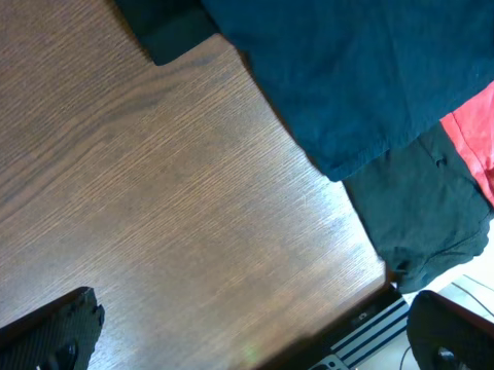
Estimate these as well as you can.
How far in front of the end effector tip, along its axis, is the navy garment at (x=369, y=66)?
20.3 cm
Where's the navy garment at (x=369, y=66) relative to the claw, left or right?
right
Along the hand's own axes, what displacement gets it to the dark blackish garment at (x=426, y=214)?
17.7 cm to the right, 9.9 cm down, 22.8 cm forward
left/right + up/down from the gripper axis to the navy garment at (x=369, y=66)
9.0 cm to the right, 4.7 cm up
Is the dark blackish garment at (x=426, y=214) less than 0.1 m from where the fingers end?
no
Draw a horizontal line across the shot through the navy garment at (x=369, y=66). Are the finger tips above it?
no
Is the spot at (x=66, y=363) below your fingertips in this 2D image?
yes
